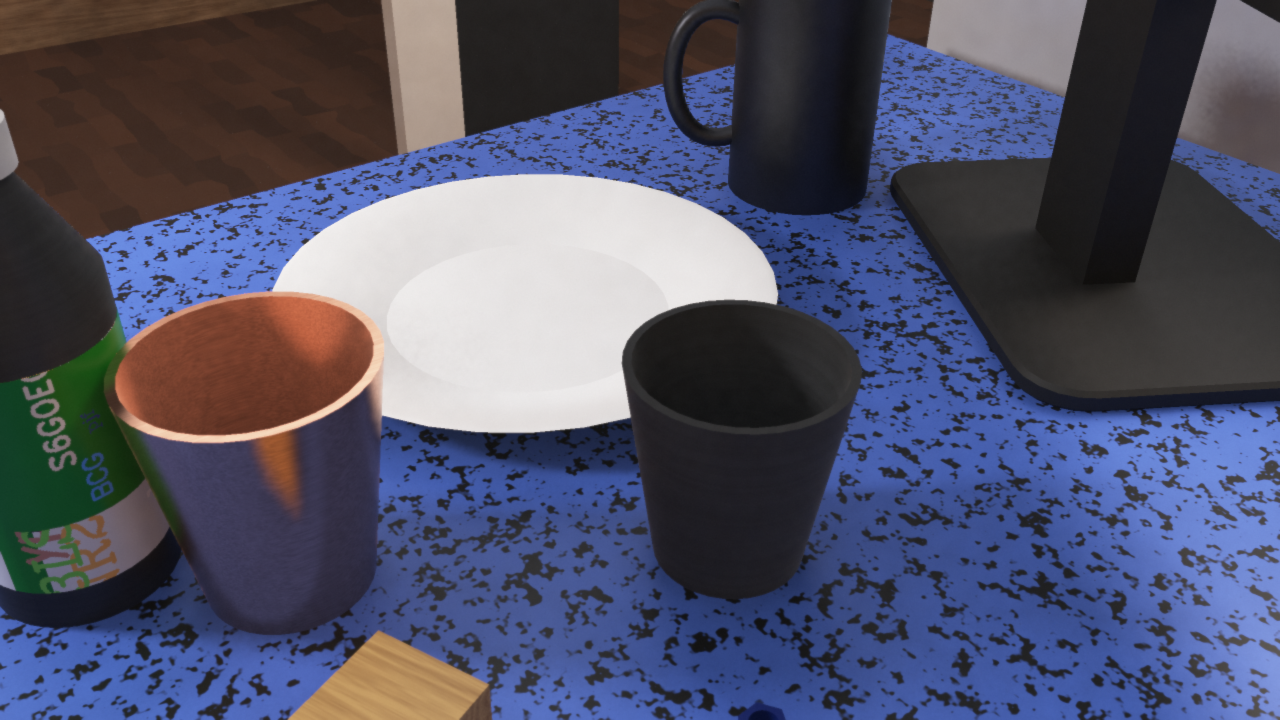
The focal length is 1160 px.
Distance of the cup at (272, 489) from the lens? Round it.
about 13 inches
How far from the camera would you say the mug at (792, 98) is? Round it.
about 22 inches
Work out how far the plate at (522, 292) is from the camera's viewpoint. Round it.
about 21 inches
Give me the depth of the surface at (701, 83). Round it.
about 30 inches
